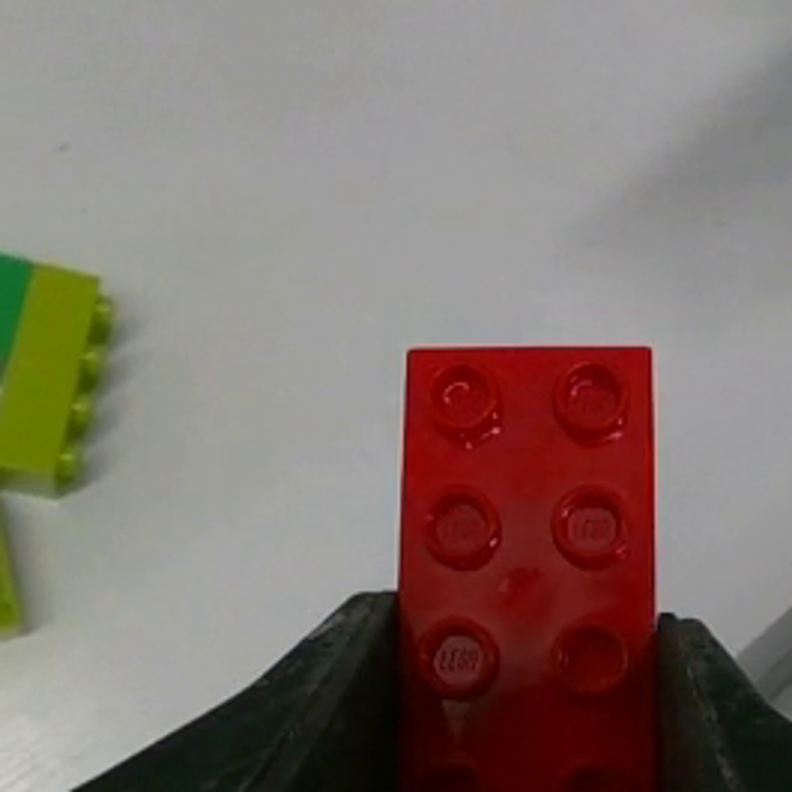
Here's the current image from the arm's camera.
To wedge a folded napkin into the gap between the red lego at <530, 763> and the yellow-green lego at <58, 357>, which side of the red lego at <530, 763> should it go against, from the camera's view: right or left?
left
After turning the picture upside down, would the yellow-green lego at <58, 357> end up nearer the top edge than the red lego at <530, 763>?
no
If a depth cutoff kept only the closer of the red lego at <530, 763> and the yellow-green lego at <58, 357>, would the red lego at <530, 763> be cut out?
no
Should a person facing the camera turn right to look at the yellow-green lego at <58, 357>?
yes
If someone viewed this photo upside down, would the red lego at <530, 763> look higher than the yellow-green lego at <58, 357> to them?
yes
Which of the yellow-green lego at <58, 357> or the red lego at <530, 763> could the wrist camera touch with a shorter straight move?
the red lego
